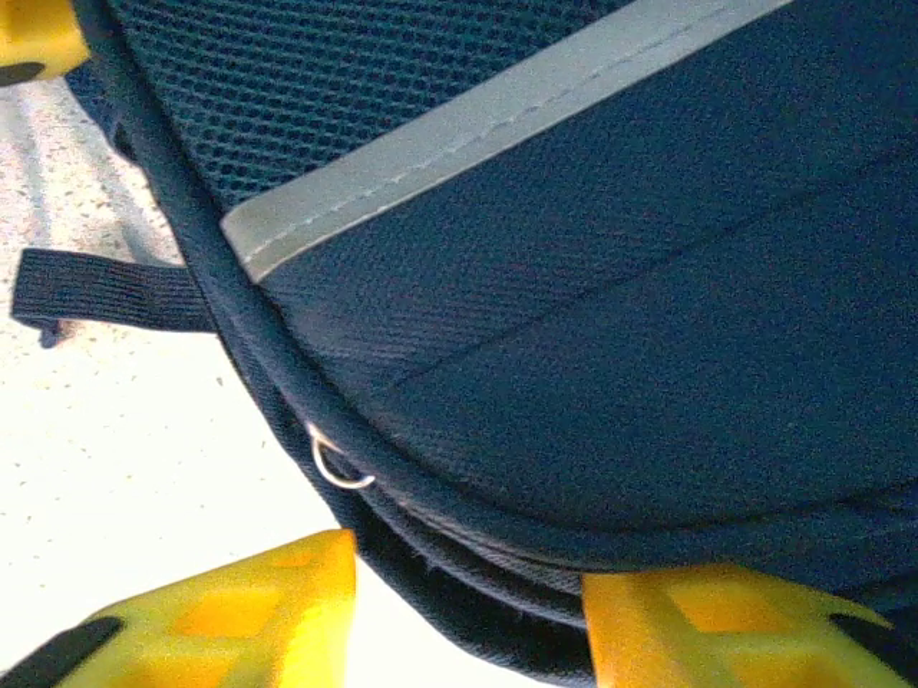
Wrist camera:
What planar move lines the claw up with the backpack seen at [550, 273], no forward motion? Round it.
Adjust 1 centimeter right and 5 centimeters up.
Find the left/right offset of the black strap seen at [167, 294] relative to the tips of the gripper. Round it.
Just about 11 centimeters left.
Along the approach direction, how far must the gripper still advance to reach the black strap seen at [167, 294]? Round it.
It's 12 centimeters.
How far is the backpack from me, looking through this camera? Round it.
Around 7 centimeters.
